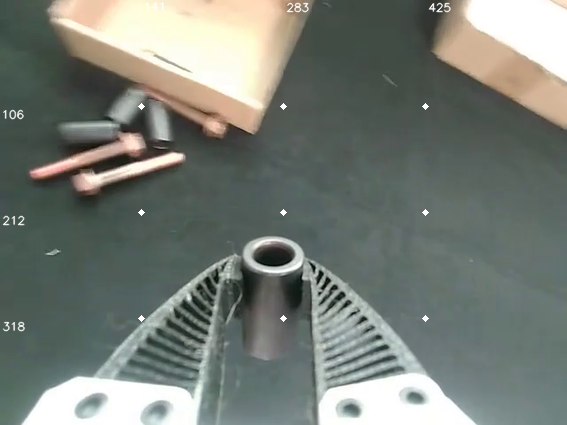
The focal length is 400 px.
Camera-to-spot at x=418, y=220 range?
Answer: approx. 36.9 cm
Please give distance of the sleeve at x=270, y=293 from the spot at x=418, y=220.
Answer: approx. 28.0 cm
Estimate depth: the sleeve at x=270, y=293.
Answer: approx. 12.1 cm
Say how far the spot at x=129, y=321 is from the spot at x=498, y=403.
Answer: approx. 30.2 cm
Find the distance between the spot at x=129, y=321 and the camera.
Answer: approx. 28.5 cm
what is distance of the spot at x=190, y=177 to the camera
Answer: approx. 32.9 cm
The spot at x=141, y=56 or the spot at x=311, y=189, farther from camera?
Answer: the spot at x=311, y=189
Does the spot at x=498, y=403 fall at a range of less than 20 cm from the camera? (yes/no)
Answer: no
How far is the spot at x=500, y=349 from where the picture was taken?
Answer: approx. 35.0 cm
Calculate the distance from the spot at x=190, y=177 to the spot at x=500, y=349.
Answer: approx. 30.3 cm
